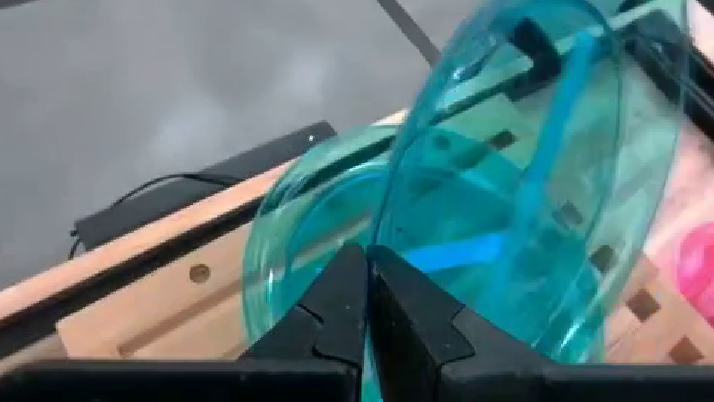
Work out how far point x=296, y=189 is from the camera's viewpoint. Around 21.8 centimetres.
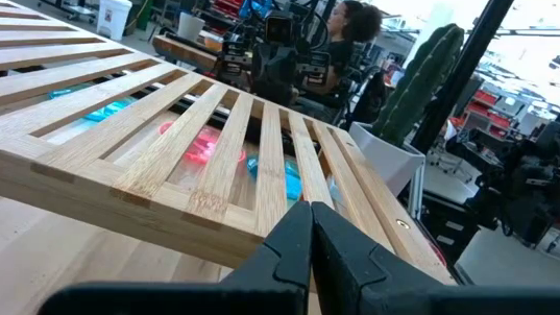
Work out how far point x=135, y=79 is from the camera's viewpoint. Around 24.2 centimetres.
